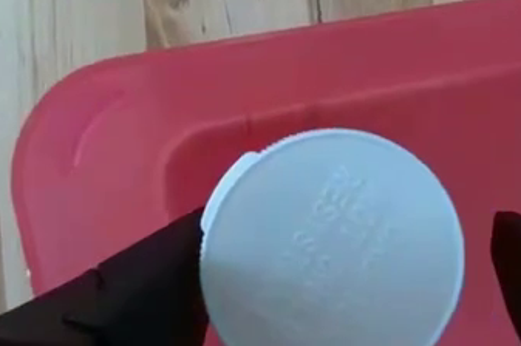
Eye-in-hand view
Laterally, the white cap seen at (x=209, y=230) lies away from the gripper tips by 2.8 centimeters left.
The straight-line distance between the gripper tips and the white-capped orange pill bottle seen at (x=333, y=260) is 2.7 centimeters.
